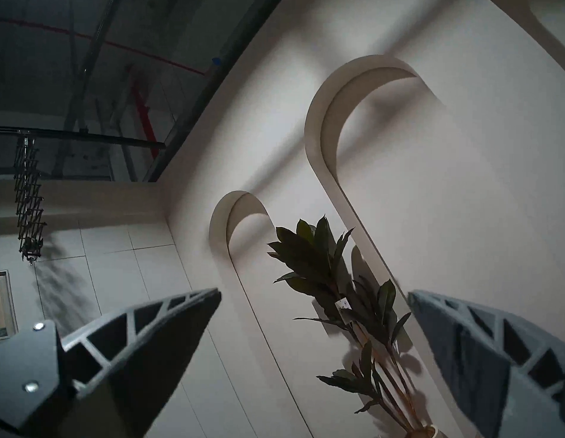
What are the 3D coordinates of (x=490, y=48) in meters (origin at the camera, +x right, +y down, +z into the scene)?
(0.934, -0.779, 1.087)

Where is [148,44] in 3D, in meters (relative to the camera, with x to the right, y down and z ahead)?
(-1.117, -1.413, 2.223)

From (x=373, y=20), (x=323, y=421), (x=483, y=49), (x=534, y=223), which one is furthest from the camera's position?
(x=323, y=421)

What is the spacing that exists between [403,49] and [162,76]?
2.19 meters

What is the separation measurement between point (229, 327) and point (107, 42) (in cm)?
250.3

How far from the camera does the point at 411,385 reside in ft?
4.68

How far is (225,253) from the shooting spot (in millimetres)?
2645

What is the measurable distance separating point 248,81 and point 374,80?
3.259 feet

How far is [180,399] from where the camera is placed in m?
2.15

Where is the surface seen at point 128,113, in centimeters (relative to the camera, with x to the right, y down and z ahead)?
(-164.3, -110.3, 298.5)

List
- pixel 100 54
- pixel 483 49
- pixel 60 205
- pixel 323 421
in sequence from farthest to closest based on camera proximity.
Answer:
pixel 60 205
pixel 100 54
pixel 323 421
pixel 483 49

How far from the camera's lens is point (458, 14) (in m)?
1.17

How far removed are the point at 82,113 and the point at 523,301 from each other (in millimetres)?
3870

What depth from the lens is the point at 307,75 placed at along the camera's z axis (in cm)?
180.9

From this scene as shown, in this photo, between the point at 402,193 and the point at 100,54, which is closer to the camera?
the point at 402,193

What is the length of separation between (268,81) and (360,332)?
5.827ft

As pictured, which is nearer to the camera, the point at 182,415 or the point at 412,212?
the point at 412,212

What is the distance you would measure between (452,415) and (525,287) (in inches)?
29.66

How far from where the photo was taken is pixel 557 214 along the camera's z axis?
959 mm

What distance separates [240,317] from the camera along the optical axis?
240.4 cm

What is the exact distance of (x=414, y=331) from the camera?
4.815 ft

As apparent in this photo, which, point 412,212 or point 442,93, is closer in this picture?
point 442,93

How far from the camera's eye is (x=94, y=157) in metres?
3.80
